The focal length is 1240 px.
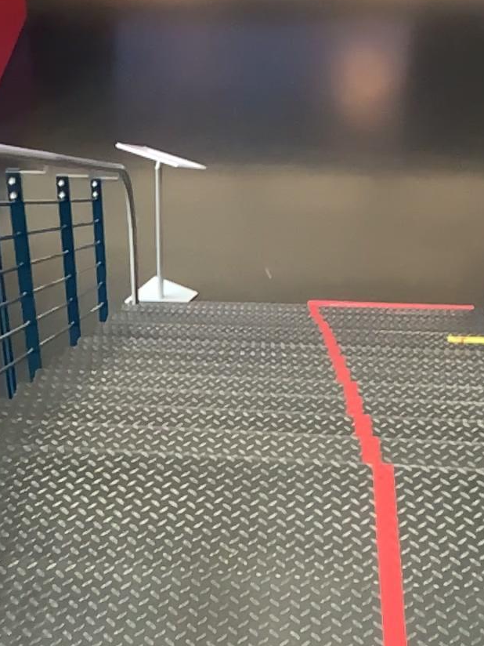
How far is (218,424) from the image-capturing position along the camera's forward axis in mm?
3439

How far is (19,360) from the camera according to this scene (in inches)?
170

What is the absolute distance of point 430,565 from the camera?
2.87m

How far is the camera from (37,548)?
9.41 feet

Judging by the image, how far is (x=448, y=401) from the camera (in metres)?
4.05

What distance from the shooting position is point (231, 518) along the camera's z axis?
296 cm

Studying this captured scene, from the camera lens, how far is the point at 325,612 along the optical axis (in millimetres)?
2739

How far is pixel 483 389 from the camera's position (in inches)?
169
